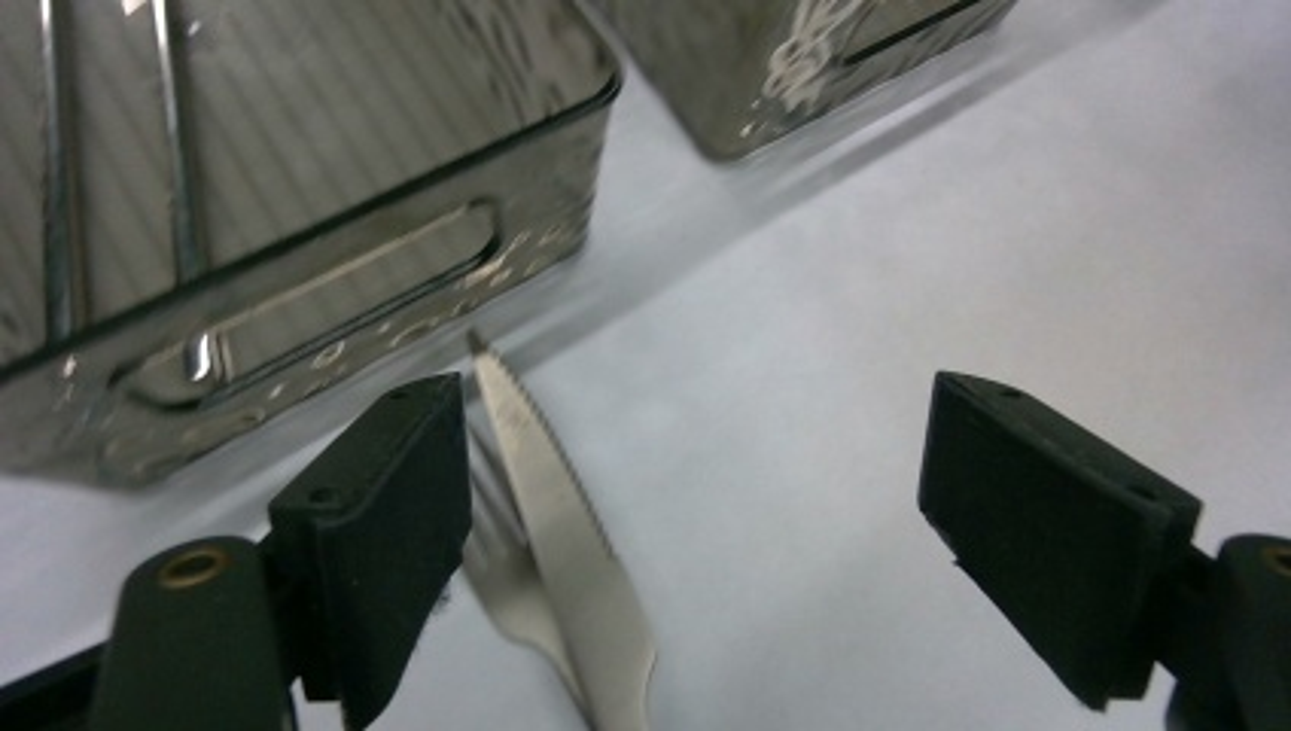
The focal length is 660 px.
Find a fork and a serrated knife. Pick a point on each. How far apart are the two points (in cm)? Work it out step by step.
Fork: pixel (500, 565), depth ≈ 17.8 cm
Serrated knife: pixel (604, 622), depth ≈ 17.4 cm
Gap in the image plane ≈ 3.2 cm
Depth gap = 17.8 − 17.4 = 0.4 cm
Distance = √(gap in the image plane² + depth gap²) = √(3.2² + 0.4²) = 3.2 cm
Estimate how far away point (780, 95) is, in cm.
19.9
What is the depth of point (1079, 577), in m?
0.071
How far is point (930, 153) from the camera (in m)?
0.240
